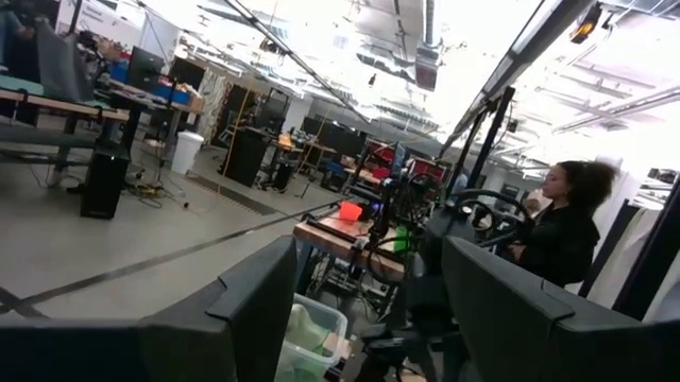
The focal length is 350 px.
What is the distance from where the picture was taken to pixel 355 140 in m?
6.143

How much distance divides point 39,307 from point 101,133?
225.3cm

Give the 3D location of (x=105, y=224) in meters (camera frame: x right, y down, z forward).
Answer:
(-2.088, 0.270, 3.010)

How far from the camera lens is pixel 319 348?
628 millimetres

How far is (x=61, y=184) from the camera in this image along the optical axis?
3.485 m

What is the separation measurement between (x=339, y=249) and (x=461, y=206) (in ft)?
4.442

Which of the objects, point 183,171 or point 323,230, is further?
point 183,171

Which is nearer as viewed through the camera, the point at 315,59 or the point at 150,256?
the point at 150,256

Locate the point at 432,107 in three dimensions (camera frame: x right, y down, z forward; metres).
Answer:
(1.513, -1.438, 5.725)

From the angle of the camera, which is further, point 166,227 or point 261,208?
point 261,208

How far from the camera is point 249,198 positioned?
5.360 m

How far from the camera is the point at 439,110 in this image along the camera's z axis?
5.711 m

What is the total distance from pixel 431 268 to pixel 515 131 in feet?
18.567

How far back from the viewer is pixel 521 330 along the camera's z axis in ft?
0.225

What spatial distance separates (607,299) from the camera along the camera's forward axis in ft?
10.032

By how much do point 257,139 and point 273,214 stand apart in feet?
5.150

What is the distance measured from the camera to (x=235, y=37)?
593.0 cm
